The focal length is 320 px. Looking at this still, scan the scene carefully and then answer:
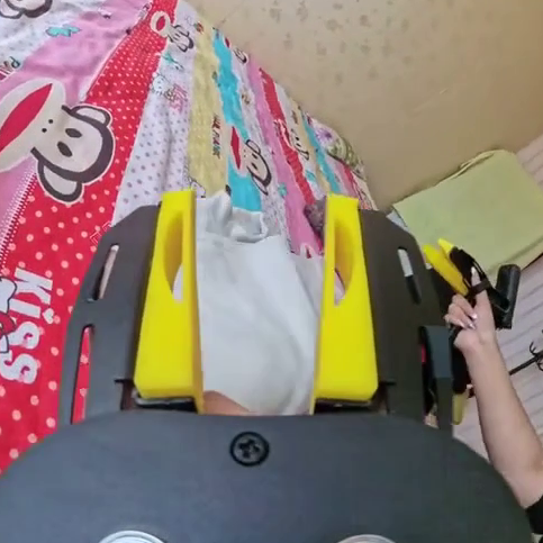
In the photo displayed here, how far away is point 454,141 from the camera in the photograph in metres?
2.045

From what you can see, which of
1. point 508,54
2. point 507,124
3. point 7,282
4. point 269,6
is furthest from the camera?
point 507,124

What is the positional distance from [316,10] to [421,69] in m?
0.768

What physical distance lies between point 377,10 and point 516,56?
46.64 inches

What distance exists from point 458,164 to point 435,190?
0.302 meters

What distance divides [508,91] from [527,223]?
98.8 cm

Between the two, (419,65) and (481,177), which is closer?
(419,65)

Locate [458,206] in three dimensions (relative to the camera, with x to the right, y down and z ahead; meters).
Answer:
(1.492, -0.458, 2.244)

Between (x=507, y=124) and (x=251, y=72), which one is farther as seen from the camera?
(x=507, y=124)

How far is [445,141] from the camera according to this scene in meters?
2.036

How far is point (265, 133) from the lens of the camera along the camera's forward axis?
106.7cm

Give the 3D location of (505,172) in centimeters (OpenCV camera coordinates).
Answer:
(192.0, -70.3, 208.9)

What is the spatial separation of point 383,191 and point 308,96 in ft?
3.653

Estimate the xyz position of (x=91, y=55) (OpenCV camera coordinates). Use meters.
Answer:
(-0.350, -0.393, 0.449)

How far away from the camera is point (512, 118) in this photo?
190.6 centimetres

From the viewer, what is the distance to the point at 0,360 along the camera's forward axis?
0.681 feet

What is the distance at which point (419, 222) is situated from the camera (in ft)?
7.834

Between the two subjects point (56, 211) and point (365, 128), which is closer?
point (56, 211)

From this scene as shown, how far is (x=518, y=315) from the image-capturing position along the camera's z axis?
209.3cm

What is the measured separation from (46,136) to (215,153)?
15.03 inches

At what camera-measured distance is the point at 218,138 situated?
2.292 feet

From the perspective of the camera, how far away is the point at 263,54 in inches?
52.61

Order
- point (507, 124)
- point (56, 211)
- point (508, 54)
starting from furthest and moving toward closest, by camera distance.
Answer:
point (507, 124)
point (508, 54)
point (56, 211)
